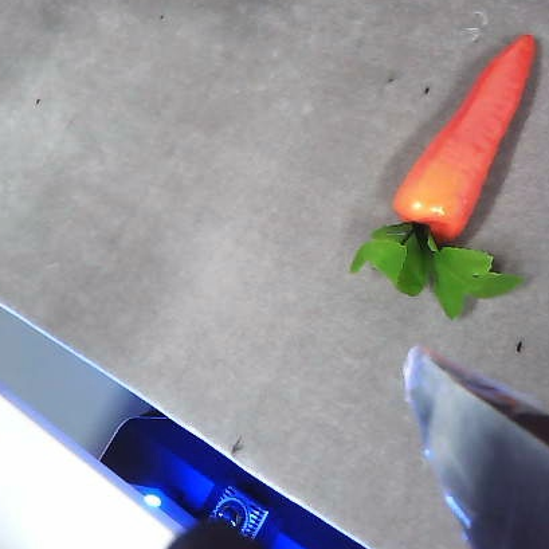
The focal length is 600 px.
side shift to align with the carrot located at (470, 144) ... 15 centimeters to the right
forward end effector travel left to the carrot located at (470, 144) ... 21 centimeters
